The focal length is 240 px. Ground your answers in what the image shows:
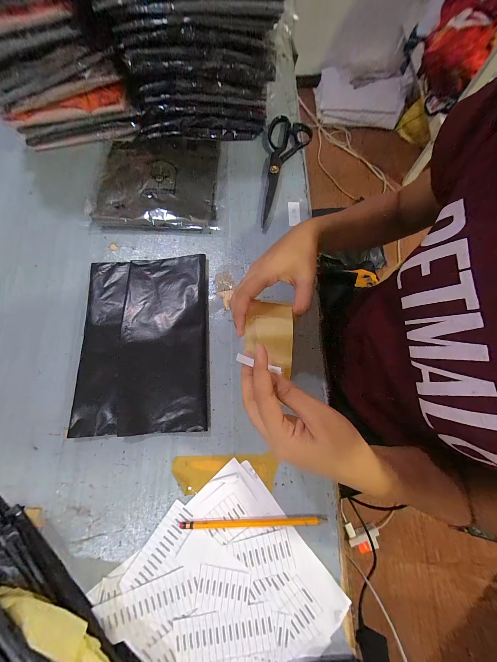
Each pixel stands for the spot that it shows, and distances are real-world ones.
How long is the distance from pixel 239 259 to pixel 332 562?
444mm

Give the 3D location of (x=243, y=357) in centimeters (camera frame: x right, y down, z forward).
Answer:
(-0.4, 2.4, 21.9)

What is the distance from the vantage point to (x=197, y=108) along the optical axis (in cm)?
44.4

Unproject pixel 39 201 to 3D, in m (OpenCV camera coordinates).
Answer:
(-0.394, -0.244, 0.451)

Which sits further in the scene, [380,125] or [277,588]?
[380,125]

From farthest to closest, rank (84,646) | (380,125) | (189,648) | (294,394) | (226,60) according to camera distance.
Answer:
(380,125) > (226,60) > (189,648) > (84,646) > (294,394)

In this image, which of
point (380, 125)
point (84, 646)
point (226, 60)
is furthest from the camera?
point (380, 125)

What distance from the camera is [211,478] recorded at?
0.323m

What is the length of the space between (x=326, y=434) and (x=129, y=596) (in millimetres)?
339

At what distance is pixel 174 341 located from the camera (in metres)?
0.362

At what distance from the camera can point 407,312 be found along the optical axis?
0.233 meters

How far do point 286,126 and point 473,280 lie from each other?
0.466m

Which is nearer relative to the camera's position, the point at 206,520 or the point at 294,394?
the point at 294,394

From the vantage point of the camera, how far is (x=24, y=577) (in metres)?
0.278

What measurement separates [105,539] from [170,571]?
95 millimetres

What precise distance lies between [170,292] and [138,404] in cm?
17.6

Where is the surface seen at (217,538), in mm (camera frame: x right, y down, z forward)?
(-40, 266, 306)

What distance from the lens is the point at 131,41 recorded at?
35.2 cm

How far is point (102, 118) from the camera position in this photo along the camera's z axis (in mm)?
448

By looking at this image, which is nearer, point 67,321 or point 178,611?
point 178,611

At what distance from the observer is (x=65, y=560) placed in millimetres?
306

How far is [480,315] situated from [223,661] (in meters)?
0.452

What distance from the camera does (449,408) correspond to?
0.619 feet
